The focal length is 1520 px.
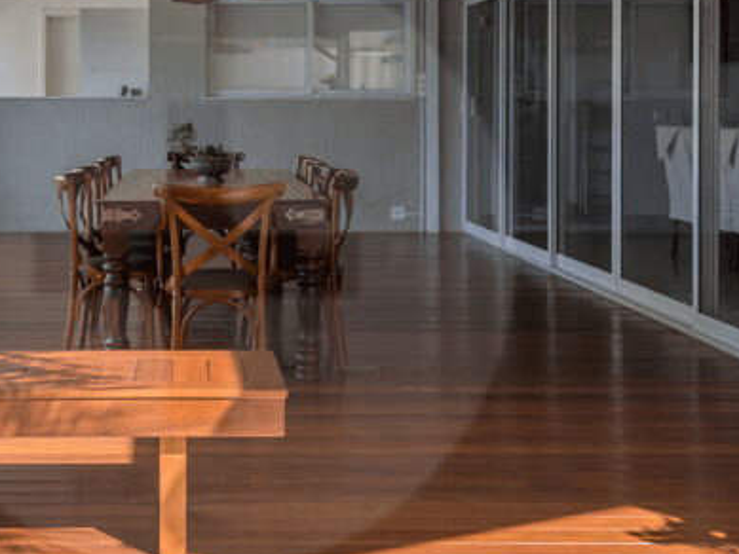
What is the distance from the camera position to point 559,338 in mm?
7336

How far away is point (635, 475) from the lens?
4.54m

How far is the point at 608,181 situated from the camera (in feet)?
29.5

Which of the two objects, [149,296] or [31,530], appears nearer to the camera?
[31,530]

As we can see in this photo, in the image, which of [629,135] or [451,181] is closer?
[629,135]

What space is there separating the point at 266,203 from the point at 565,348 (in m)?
1.96

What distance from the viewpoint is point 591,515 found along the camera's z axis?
4053 mm

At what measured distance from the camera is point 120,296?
6937mm

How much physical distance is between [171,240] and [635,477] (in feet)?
6.63

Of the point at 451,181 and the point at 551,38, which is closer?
the point at 551,38

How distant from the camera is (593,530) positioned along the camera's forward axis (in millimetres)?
3902

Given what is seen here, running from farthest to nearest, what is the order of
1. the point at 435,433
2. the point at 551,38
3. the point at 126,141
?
the point at 126,141 > the point at 551,38 > the point at 435,433

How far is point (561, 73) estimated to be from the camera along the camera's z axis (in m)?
10.2

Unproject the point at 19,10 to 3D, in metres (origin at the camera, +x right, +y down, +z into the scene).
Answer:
(-3.40, -2.61, 14.55)

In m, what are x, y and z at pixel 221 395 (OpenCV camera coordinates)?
(-0.33, 0.26, 3.35)

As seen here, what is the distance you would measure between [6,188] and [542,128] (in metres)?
5.26

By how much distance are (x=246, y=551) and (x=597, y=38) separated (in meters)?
6.17

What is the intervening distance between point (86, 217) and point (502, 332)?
2097 mm

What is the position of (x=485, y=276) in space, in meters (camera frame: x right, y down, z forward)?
(0.75, -0.01, 10.11)

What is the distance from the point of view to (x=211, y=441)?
4876 millimetres

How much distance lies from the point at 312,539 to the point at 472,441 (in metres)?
1.29

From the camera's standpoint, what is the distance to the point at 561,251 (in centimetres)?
1032

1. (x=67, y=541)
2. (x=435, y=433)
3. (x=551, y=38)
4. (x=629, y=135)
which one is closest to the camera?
(x=67, y=541)
